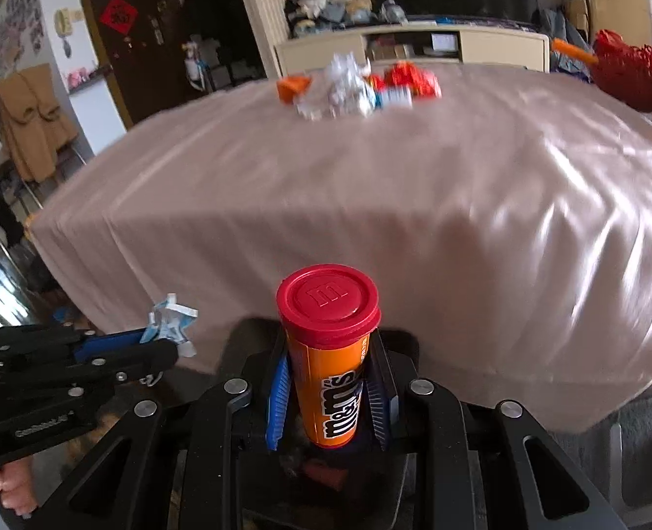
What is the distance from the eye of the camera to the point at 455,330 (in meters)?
0.211

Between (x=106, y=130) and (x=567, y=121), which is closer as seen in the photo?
(x=567, y=121)

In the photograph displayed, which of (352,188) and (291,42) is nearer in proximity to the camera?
(352,188)

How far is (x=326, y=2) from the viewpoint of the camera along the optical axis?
1.252 metres

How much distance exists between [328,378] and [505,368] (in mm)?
203

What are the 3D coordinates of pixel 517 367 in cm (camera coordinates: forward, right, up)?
(20.7, 16.2, -8.8)

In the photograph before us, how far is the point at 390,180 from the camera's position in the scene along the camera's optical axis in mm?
170

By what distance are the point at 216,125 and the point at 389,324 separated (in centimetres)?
33.4

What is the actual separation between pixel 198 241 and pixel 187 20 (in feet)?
8.064

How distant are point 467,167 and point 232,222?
156 mm

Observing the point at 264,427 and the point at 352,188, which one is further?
the point at 352,188

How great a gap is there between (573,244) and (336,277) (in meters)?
0.138

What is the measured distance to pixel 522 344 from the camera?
7.42 inches

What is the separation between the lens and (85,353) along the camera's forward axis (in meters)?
0.123

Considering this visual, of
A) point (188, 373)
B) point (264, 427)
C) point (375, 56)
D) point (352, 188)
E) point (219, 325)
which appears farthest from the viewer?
point (375, 56)

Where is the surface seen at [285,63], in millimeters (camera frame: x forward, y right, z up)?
(1394, -224, 1114)

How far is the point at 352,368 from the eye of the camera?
92mm

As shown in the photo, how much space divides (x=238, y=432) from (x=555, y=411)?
32.8cm

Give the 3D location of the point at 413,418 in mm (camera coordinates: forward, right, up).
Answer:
(70, 23, -41)

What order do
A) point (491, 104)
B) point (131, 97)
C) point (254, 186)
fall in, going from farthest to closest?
point (131, 97), point (491, 104), point (254, 186)

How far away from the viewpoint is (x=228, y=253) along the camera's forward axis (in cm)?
21.9

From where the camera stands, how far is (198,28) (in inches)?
62.44

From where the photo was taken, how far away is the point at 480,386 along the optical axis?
0.246m
